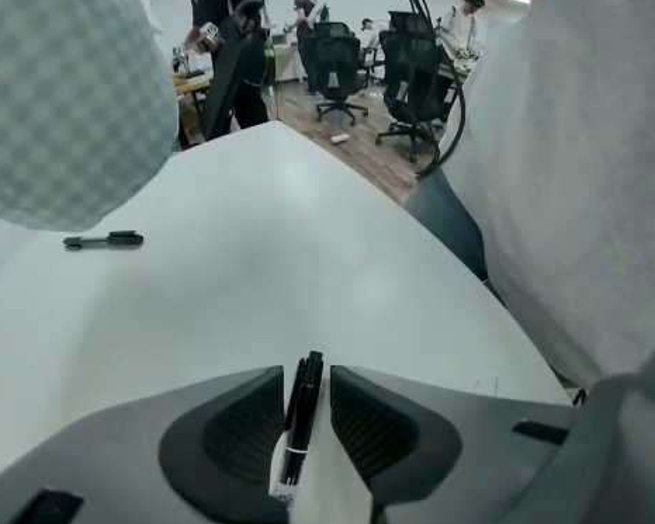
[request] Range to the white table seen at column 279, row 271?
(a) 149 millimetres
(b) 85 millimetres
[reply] (a)
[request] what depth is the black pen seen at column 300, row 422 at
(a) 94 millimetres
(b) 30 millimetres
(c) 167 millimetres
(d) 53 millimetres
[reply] (a)
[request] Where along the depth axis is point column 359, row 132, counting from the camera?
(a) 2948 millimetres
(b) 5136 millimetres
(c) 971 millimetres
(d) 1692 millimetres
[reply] (d)
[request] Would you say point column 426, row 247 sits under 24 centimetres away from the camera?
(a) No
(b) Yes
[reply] (b)
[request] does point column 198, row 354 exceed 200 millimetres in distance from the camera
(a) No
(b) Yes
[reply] (a)
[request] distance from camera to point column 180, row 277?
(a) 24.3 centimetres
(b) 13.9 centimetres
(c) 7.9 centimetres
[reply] (b)
